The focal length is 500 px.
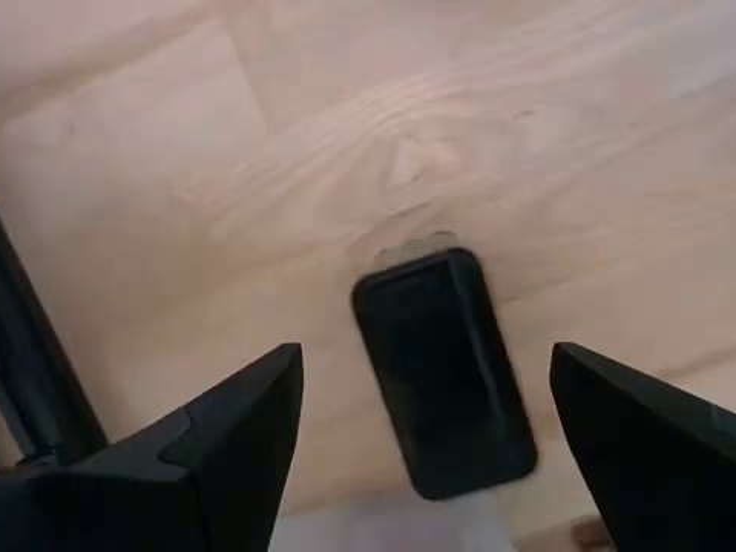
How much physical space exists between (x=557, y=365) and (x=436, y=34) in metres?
0.132

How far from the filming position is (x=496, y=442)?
4.46 inches

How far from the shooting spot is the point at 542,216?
0.604 feet

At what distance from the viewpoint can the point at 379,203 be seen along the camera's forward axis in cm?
18.9

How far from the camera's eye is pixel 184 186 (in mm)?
196

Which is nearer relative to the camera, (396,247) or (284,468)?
(284,468)

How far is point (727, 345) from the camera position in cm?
18.3

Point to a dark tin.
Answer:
(439,373)

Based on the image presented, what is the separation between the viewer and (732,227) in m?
0.178

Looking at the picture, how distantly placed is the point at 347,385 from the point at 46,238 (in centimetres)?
13.7

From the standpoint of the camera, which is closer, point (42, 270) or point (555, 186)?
point (555, 186)

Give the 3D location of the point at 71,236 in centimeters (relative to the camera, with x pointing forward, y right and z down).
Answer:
(20.3, -12.1, -1.6)

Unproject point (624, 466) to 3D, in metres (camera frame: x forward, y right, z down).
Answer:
(0.077, 0.041, 0.030)

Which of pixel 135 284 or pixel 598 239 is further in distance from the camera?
pixel 135 284

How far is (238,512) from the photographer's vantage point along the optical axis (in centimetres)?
7.2

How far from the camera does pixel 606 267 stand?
0.184 metres

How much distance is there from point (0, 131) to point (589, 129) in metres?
0.228

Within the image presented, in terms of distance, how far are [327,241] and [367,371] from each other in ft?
0.177
